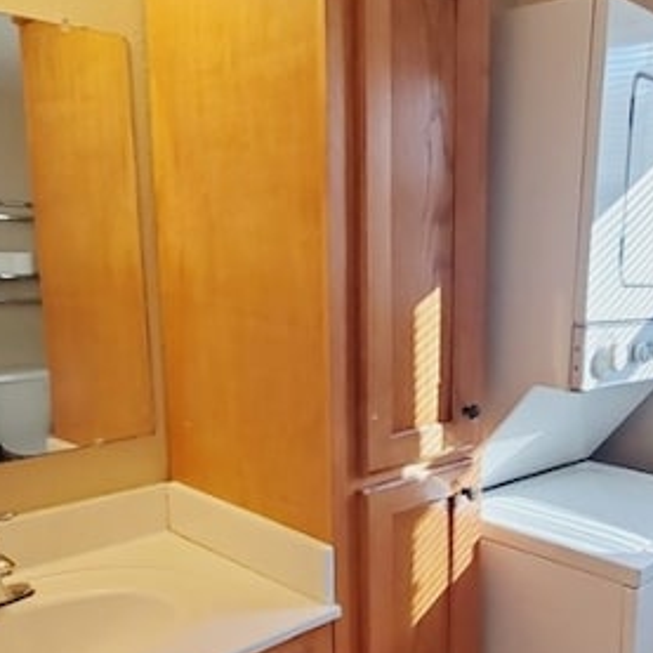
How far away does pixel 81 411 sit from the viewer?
1678mm

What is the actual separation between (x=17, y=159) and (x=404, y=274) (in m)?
0.74

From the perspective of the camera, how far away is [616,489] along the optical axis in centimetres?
194

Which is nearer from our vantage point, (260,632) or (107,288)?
(260,632)

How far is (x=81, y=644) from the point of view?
1507mm

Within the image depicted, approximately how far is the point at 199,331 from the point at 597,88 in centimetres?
92

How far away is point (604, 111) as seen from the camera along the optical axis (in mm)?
1493

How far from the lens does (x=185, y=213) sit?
167cm

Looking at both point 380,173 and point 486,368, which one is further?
point 486,368

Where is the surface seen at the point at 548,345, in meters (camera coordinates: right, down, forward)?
(0.47, 0.04, 1.59)

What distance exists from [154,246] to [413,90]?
64cm

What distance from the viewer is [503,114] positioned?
5.42 ft

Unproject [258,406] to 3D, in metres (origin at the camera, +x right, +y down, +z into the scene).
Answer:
(-0.12, 0.16, 1.53)

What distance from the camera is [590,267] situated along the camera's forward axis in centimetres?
152

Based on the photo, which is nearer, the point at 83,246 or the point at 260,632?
the point at 260,632

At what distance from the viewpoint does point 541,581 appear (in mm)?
1584

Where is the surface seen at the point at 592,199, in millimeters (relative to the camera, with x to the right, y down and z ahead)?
(530, -251, 1501)

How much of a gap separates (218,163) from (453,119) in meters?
0.45

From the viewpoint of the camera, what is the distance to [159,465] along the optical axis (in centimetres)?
178

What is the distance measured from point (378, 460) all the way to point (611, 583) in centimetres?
53

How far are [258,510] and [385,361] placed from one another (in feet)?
1.30
